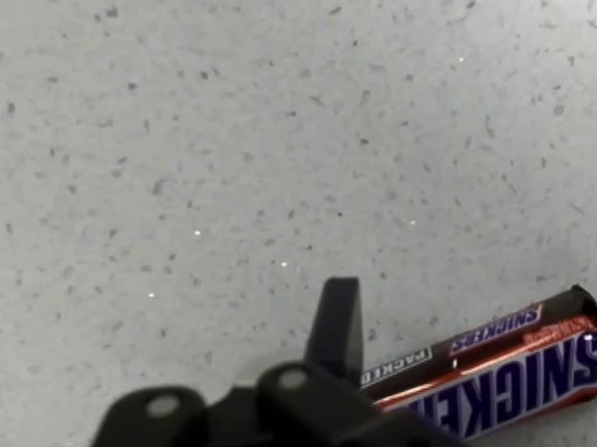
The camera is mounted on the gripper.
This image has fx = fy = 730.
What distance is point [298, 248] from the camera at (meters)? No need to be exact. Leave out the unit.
0.23

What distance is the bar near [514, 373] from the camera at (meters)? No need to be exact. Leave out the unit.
0.21

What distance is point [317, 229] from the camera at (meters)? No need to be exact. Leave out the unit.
0.23

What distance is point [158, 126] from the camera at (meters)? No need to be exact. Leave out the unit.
0.23

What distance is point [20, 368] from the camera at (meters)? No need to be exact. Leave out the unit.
0.25

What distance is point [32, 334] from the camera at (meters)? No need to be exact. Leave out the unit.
0.25

